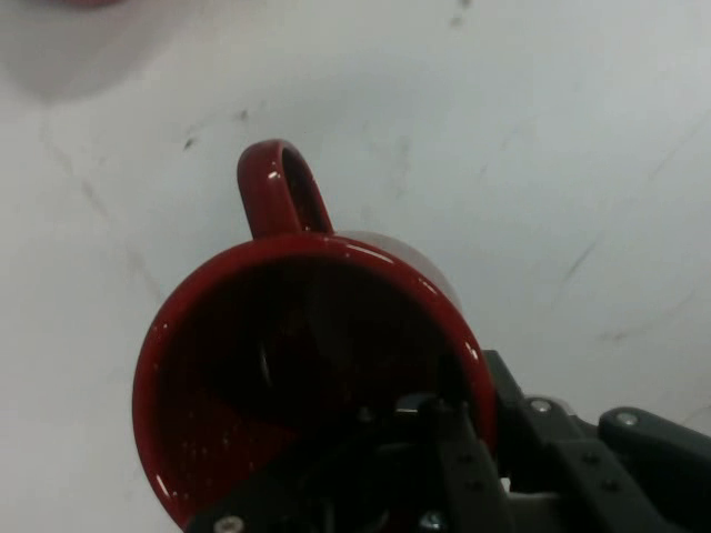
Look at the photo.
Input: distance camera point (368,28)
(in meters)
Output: About 0.340 m.
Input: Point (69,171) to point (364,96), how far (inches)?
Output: 6.9 in or so.
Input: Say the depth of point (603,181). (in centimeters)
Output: Point (603,181) sits about 29.7 cm away.
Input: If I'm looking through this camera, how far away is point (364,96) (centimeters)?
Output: Approximately 33.6 cm.
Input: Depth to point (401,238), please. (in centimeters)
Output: 32.1 cm or so.
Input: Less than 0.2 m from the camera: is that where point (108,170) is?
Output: no
